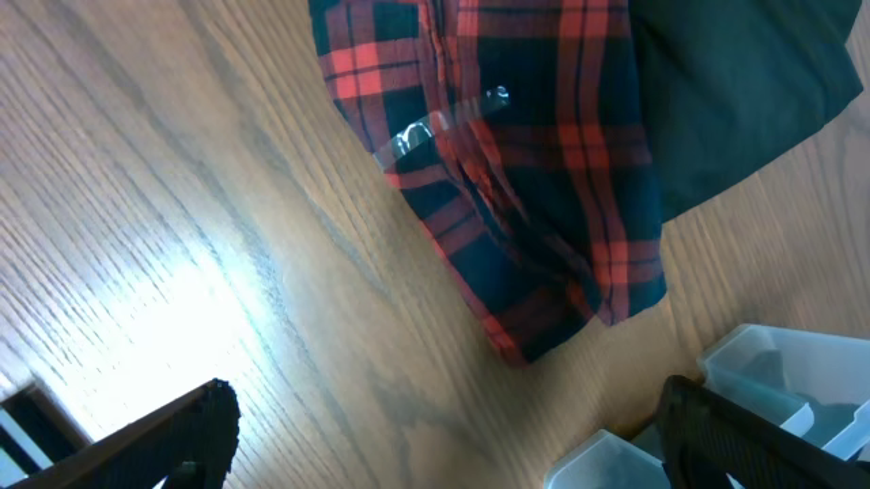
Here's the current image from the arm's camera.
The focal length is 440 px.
Would the jaws have to travel up or down in the wrist-cam image to be aimed directly at the green garment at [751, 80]?
Up
Is the plaid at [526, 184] positioned to the left or right of the gripper in this frame?
Right
How far forward is the plaid, measured from the fingertips along where the gripper points? No need to be exact.
About 19 cm
How far forward of the tool tip is the green garment, along the tool axis? No need to be exact.
About 26 cm
Gripper needs to go left or right to reach the green garment?
Right
